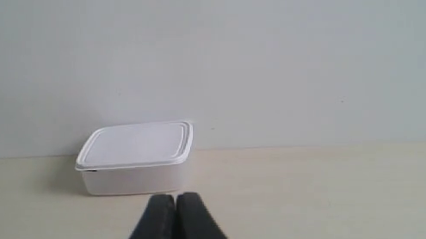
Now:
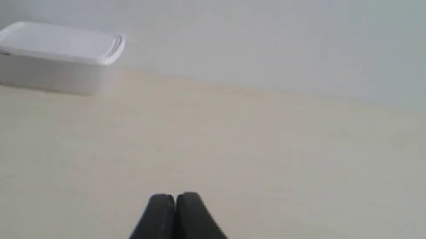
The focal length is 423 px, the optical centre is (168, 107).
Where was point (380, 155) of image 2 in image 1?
out of view
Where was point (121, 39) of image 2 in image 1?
[189, 126]
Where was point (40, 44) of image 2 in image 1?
[119, 154]
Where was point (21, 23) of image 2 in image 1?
[99, 132]
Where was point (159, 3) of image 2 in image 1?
[217, 87]
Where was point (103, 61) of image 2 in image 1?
[177, 160]
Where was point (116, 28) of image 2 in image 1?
[182, 117]
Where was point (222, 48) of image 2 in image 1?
[287, 114]
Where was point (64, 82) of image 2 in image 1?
[148, 184]
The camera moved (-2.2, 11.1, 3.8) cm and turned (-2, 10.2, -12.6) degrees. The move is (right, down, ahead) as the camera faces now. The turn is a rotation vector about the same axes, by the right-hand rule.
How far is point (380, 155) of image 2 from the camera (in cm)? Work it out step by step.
Match in image 1: out of view, so can't triangulate
Depth: about 56.2 cm
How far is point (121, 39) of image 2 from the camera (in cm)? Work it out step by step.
Match in image 1: (189, 126)
Lens distortion: small
With the camera's turn undone = (189, 126) rotated by (2, -10.2, 12.6) degrees = (111, 107)
Disparity in y = 107 - 39 = 68 px
Pixels from centre = 107 - 107 = 0 px
Depth = (focal length * move down - pixels from centre * move ahead) / disparity = (423 * 11.1 - 0 * 3.8) / 68 = (4695.3 - 0) / 68 = 4695.3 / 68 = 69.0 cm
